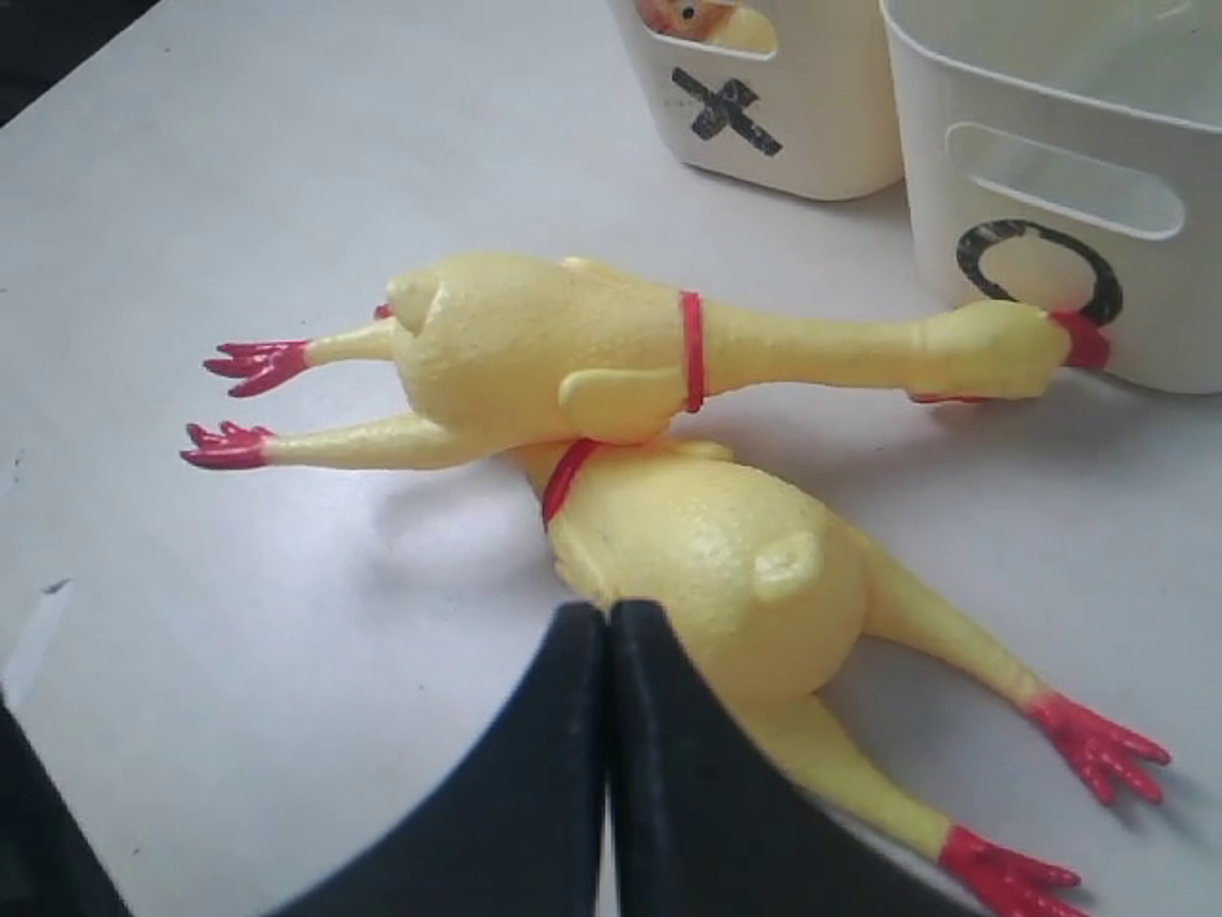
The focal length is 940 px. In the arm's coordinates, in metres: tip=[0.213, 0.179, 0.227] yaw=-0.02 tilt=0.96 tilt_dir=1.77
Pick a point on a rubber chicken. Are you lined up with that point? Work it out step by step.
Rubber chicken: pixel (770, 587)
Going straight down, the gripper lands at: (811, 896)
Gap right in the image ≈ 0.004 m
Gap up in the image ≈ 0.079 m
Image right, in the arm's axes = (cos(yaw), sin(yaw)) = (cos(-0.02), sin(-0.02)) = (1.000, -0.020)
Image up, in the arm's axes = (-sin(yaw), cos(yaw)) = (0.020, 1.000)
Move = gap right · image right + gap up · image up = 0.004 · (1.000, -0.020) + 0.079 · (0.020, 1.000) = (0.006, 0.079) m
Target = tip + move = (0.213, 0.179) + (0.006, 0.079) = (0.219, 0.258) m
Length of the move = √(0.006² + 0.079²) = 0.079 m
Lined up (within 0.02 m)? 0.079 ≥ 0.02, so no
